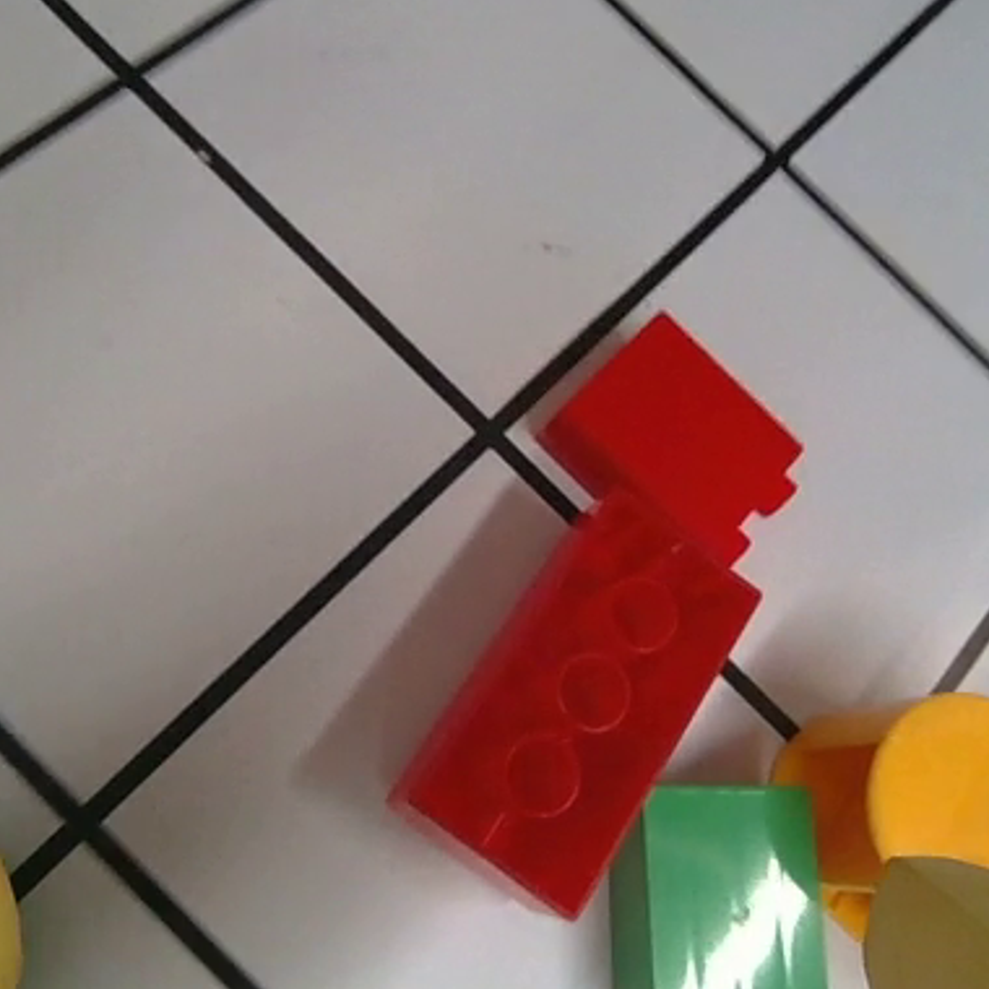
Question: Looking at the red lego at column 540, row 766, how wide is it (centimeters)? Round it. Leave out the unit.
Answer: 3

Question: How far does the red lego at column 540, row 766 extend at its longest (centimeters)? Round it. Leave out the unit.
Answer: 6

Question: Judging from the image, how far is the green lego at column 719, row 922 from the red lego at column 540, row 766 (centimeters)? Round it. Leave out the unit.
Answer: 4

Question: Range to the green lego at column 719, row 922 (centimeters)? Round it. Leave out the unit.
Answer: 17

